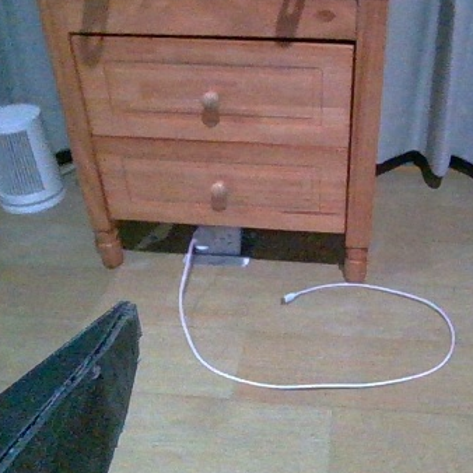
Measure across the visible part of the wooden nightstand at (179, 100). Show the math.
True span ≈ 44.5 cm
Edge pixels: (61, 98), (380, 106)
Span in the image = √((380 − 61)² + (106 − 98)²) = 319 px
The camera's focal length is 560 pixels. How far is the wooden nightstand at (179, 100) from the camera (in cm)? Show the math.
Depth = focal length × true span ÷ span in the image = 560 × 44.5 ÷ 319 = 78.1 cm
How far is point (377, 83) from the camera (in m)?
0.725
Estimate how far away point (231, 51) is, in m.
0.725
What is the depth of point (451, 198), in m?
1.163
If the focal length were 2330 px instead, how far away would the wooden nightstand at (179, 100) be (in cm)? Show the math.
Depth = focal length × true span ÷ span in the image = 2330 × 44.5 ÷ 319 = 325.0 cm
